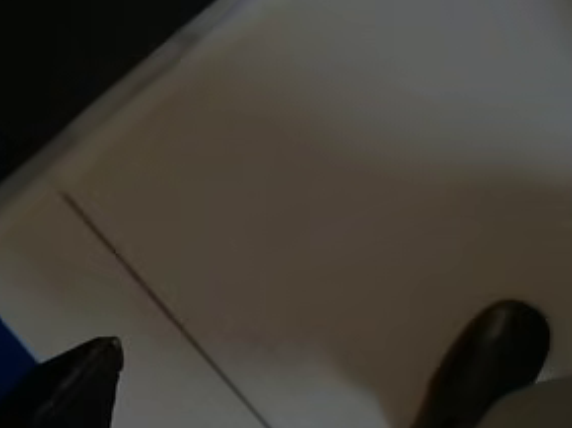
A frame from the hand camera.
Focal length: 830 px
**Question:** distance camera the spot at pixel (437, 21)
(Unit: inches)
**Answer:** 26.8

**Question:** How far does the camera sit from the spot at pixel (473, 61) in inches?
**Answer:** 26.8

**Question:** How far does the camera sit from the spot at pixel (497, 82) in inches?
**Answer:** 26.8

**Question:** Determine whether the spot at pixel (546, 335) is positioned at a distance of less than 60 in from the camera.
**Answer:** Yes.

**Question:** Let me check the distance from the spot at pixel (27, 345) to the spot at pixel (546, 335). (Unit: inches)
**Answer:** 16.5

